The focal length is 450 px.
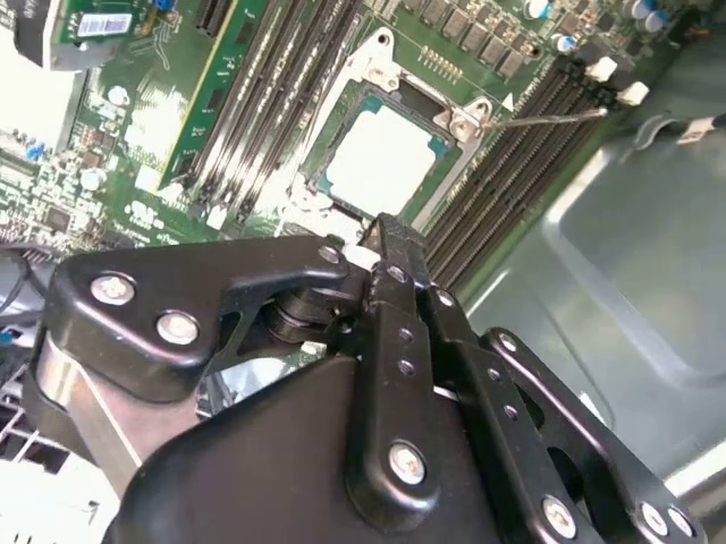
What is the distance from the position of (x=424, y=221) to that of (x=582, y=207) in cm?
7.9

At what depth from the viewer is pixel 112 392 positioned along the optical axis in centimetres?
6.5

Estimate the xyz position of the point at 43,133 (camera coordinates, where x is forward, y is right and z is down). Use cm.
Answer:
(20.2, -14.4, -6.2)

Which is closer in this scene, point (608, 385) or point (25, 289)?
point (608, 385)

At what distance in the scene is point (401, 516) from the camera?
0.057m

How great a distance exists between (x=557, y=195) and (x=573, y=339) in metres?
0.086

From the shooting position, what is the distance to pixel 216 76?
18.2cm

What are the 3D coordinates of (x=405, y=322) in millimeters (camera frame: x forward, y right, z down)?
(97, 10, 11)

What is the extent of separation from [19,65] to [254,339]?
18.4 centimetres

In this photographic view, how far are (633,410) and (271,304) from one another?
127 millimetres

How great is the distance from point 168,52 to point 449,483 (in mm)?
208

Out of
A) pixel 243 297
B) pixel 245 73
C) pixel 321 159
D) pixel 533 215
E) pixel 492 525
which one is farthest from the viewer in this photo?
pixel 533 215

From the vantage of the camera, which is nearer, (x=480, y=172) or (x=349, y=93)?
(x=349, y=93)

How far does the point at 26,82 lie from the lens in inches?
7.64

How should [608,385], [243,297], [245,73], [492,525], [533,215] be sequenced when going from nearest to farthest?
1. [492,525]
2. [243,297]
3. [608,385]
4. [245,73]
5. [533,215]

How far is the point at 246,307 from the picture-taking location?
0.094m

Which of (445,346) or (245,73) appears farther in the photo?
(245,73)

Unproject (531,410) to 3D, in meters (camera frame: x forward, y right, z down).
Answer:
(0.106, 0.040, 0.033)

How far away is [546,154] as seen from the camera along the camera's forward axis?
0.225 m

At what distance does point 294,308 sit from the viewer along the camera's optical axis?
107 mm

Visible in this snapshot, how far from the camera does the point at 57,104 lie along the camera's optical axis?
19.6 cm

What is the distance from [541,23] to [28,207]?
0.878 feet

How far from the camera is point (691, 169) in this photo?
0.579ft
